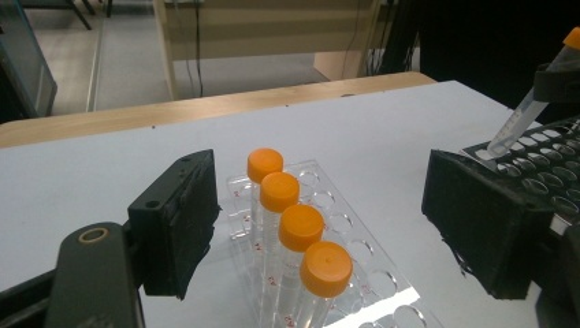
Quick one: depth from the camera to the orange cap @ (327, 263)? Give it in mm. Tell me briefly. The orange cap @ (327, 263) is at a depth of 122 mm.
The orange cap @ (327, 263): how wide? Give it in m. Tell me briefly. In reality, the orange cap @ (327, 263) is 0.019 m wide.
